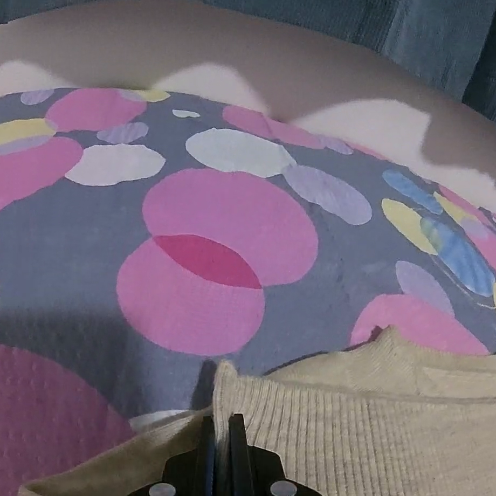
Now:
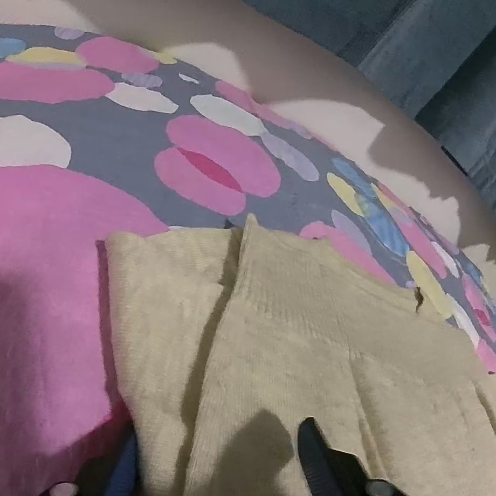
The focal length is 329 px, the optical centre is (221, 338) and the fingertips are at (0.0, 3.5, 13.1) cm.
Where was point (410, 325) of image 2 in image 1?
out of view
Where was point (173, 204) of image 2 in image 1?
[138, 365]
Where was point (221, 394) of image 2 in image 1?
out of view
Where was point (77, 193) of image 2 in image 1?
out of view
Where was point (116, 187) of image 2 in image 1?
[46, 358]
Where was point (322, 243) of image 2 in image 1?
[386, 341]
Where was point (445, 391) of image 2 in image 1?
out of view
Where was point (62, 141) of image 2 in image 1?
out of view
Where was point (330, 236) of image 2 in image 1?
[398, 314]
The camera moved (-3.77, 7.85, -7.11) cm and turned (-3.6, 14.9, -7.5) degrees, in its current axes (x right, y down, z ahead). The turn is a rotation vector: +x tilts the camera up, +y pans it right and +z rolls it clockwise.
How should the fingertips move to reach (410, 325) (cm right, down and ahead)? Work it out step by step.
Same point in image 1: out of view, so can't triangulate
Estimated depth ≈ 26.2 cm
Right of the camera ≈ 17.1 cm
Down from the camera ≈ -1.2 cm
Offset = (right, down, depth) - fingertips = (17.1, -1.2, 26.2) - (0.0, 3.5, 13.1) = (17.1, -4.7, 13.1) cm
Between the fingers? no
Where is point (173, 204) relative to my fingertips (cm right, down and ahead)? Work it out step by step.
Same point in image 1: (138, 365)
Lens distortion: small
Without the rotation = (138, 365) rotated by (3.6, -14.9, 7.5) degrees = (37, 328)
Shift in x = 37 - 173 = -136 px
Pixels from centre = 37 - 221 = -184 px
Depth = (focal length × move right - pixels from centre × move ahead) / shift = (329 × (-3.77) - (-184) × (-7.11)) / (-136) = (-1240.33 - 1308.24) / (-136) = -2548.57 / (-136) = 18.7 cm
Right of the camera ≈ -2.9 cm
Down from the camera ≈ -8.2 cm
Offset = (right, down, depth) - fingertips = (-2.9, -8.2, 18.7) - (0.0, 3.5, 13.1) = (-2.9, -11.7, 5.6) cm
Between the fingers? no
